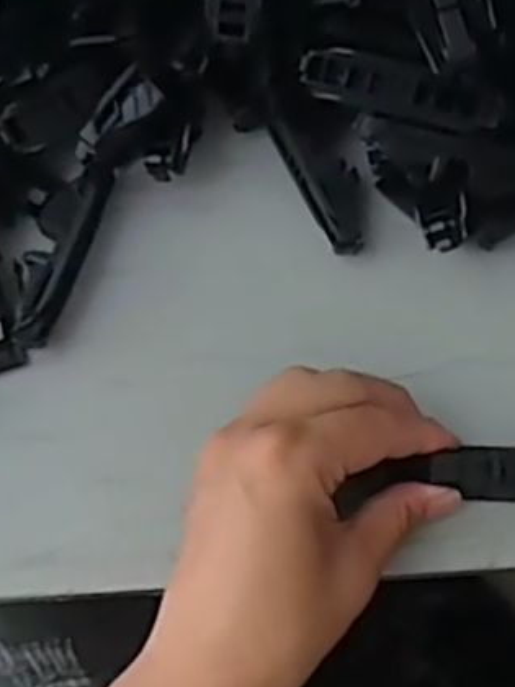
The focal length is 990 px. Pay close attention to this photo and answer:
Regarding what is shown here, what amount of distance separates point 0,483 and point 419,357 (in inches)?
6.43

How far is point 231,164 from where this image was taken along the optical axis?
0.40 metres

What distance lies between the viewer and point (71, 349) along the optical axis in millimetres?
383

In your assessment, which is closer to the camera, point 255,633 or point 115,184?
point 255,633

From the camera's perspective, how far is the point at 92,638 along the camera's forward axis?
452 mm

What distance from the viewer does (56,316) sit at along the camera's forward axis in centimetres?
38.4

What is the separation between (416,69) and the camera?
362 millimetres

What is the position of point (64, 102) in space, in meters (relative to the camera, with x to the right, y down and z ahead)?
(-0.076, -0.095, 0.399)

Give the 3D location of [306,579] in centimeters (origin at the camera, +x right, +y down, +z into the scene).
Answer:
(1.5, 7.1, 29.2)

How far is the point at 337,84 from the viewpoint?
0.37 meters

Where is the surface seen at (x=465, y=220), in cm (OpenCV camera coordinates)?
(7.5, -4.4, 35.4)

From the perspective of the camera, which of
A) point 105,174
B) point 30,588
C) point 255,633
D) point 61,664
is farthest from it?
point 61,664

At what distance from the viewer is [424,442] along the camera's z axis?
0.33 metres

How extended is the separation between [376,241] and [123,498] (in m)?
0.14

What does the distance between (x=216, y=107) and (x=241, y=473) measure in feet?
0.55

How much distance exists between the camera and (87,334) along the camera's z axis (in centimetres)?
38.4

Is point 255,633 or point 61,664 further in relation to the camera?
point 61,664

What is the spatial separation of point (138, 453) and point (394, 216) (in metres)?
0.13

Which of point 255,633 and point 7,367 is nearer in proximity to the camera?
point 255,633

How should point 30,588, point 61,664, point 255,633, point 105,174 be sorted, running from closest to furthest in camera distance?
1. point 255,633
2. point 30,588
3. point 105,174
4. point 61,664

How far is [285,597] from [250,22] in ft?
0.68

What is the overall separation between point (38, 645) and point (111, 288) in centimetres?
17.5

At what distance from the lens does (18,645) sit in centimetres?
45.2
